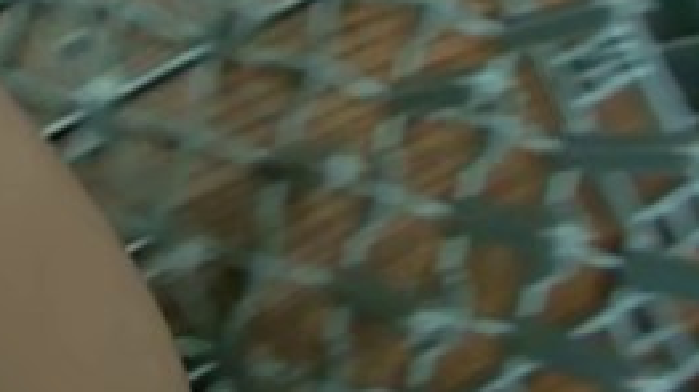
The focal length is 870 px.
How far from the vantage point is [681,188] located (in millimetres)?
376

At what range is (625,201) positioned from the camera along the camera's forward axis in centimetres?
37.0

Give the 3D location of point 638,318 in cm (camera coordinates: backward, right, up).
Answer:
(-37.3, 11.1, -4.7)

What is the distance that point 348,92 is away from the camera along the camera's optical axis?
0.34m

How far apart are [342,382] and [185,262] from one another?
0.249 feet

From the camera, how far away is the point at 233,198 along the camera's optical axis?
0.33 metres

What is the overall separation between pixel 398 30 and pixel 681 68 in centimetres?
10.9

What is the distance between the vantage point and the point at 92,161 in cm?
30.9

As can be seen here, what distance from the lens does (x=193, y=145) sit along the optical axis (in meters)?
0.32

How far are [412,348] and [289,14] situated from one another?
13.6 centimetres

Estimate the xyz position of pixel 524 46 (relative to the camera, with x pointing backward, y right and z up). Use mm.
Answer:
(-354, 66, 59)

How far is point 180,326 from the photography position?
0.32 meters

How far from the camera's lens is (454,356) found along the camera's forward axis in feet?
1.16

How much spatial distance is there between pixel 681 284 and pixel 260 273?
0.528ft

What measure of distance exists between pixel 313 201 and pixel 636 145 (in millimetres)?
133

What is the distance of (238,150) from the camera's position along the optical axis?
12.81 inches

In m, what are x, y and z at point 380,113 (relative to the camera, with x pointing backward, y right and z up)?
(-0.341, 0.010, 0.032)

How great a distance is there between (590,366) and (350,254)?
0.11 metres
